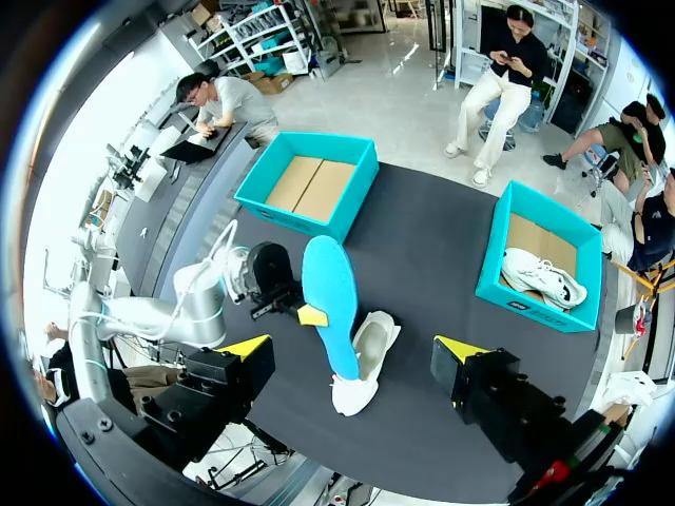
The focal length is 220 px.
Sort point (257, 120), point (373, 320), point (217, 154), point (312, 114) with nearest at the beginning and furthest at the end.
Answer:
point (373, 320), point (217, 154), point (257, 120), point (312, 114)

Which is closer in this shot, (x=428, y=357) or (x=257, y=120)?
(x=428, y=357)

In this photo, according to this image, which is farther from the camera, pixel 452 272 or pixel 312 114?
pixel 312 114

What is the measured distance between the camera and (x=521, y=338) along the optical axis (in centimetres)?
45.3

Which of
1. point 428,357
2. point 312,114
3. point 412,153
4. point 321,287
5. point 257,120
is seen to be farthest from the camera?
point 312,114

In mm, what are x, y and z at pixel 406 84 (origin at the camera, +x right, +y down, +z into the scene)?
(621, -2073, 1972)

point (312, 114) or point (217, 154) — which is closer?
point (217, 154)

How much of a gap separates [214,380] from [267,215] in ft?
2.203

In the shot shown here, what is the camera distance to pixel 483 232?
1.849 feet

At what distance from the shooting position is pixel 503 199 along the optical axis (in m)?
0.493

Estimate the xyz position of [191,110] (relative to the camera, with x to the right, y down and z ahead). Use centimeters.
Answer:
(-312.4, -286.9, 263.3)

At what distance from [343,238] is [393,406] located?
487 mm

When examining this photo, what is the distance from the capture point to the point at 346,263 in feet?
0.766

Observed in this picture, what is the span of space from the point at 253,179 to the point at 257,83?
310.2cm

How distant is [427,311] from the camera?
54.0cm

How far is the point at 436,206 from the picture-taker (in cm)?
61.8

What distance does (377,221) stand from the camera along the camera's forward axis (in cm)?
64.3

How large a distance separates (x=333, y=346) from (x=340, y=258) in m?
0.156

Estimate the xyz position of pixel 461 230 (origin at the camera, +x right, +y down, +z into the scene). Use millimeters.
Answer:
(308, -84, 581)

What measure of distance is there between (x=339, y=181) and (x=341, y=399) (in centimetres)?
65.4

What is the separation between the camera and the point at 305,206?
2.339 ft

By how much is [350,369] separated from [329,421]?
0.326 meters

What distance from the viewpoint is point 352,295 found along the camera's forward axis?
248 millimetres
